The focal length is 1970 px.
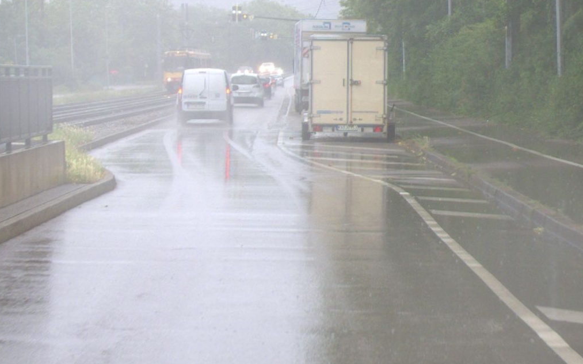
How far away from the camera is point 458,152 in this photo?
37417mm

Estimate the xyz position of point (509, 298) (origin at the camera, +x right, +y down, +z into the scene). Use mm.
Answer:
(4328, 2292, 39293)

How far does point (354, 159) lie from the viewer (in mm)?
48053

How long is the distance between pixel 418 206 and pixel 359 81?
8.89 m

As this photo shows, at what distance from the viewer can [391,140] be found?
47.8 m

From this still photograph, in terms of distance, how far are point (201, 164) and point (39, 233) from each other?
4252 centimetres

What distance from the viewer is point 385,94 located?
47988 mm

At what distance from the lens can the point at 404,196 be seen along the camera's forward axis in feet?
158

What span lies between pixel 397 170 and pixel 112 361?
3778cm

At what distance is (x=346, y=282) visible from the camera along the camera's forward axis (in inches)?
1897

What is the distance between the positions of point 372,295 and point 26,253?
3159cm

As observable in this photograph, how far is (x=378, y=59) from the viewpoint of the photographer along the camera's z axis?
157 ft

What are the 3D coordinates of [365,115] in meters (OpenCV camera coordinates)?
(1.80, -1.61, 48.04)

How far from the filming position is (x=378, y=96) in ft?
157

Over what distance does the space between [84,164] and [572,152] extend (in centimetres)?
1567

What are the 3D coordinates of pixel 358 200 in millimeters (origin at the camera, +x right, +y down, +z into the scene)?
(1622, 466, 48137)

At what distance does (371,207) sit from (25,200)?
2737 centimetres

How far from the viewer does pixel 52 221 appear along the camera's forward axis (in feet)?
65.5
